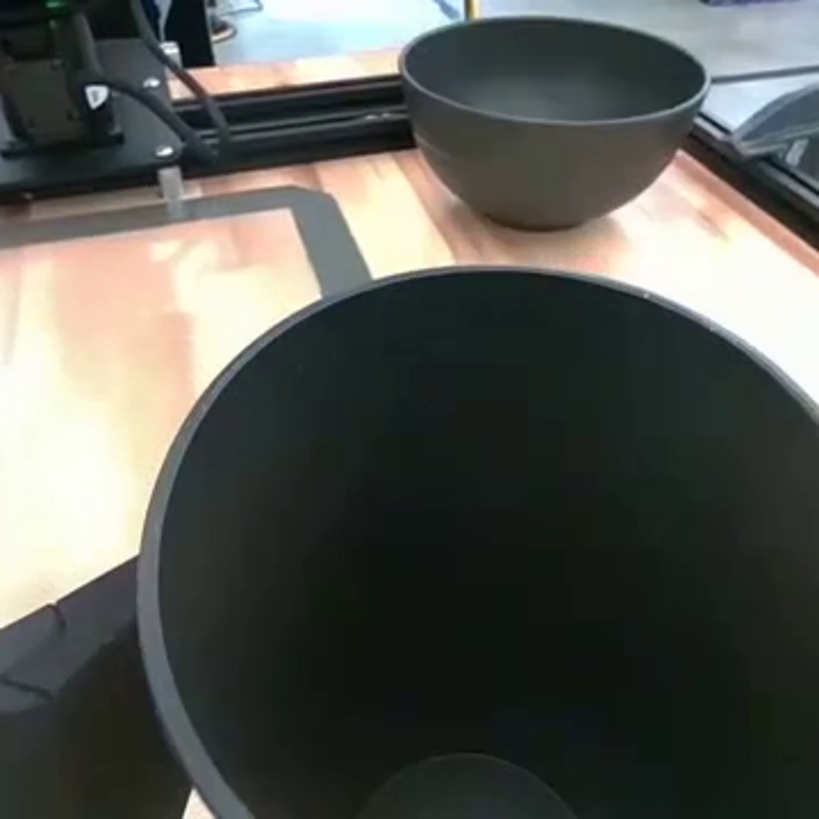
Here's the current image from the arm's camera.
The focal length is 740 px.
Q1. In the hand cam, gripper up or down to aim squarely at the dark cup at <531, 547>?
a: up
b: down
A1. b

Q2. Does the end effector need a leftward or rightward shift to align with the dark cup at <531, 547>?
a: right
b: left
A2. a

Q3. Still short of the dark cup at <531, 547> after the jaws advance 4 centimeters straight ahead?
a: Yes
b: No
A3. b

